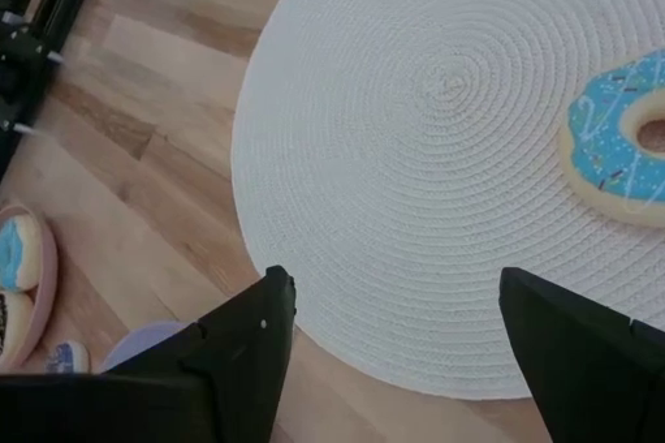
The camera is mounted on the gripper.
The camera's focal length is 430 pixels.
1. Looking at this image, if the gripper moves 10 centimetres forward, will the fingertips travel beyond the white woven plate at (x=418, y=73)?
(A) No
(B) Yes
A
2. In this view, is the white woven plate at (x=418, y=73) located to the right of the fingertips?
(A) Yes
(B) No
A
